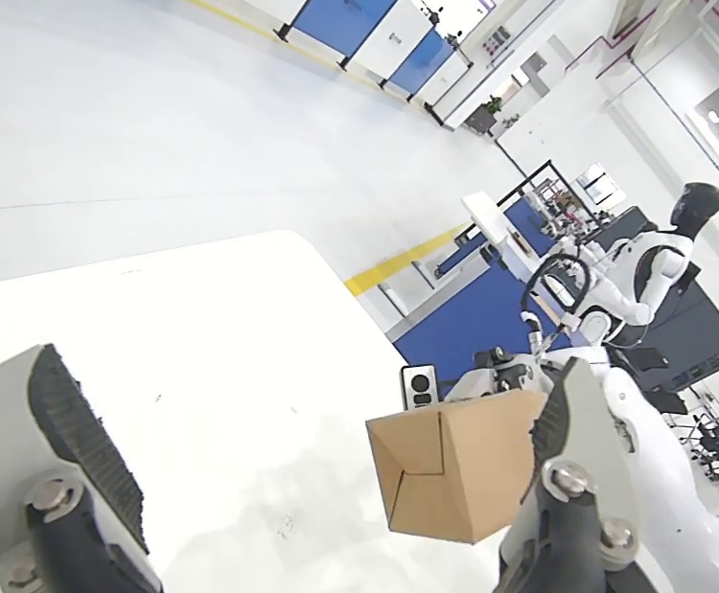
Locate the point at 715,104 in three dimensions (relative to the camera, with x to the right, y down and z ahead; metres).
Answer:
(4.487, -2.425, 5.938)

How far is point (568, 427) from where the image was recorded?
0.10 meters

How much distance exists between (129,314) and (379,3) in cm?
546.4

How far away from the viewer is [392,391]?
68.6 centimetres

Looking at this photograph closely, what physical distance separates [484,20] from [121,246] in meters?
5.91

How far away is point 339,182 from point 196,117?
1.14m

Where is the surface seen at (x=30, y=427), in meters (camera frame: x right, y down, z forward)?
(-0.058, 0.023, 0.076)

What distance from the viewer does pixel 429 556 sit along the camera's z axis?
1.683 feet

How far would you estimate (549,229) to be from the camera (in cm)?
292.2

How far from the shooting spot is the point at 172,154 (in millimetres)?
1973

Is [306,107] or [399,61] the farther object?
[399,61]

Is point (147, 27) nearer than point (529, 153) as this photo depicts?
Yes

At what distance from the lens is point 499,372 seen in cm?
36.3

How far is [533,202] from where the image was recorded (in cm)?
311.8

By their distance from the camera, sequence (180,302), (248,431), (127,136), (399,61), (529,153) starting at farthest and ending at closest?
(529,153) > (399,61) > (127,136) > (180,302) > (248,431)

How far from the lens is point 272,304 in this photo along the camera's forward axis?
2.008 ft

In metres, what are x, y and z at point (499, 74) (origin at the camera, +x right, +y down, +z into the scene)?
(1.731, -2.735, 5.956)

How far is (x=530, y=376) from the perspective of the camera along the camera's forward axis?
1.197 feet

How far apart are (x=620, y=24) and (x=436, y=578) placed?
7797 millimetres

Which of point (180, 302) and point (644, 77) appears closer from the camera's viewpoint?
point (180, 302)

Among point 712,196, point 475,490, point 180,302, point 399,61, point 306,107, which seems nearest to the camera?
point 475,490

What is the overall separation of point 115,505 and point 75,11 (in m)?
2.80

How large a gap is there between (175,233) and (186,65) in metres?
1.50
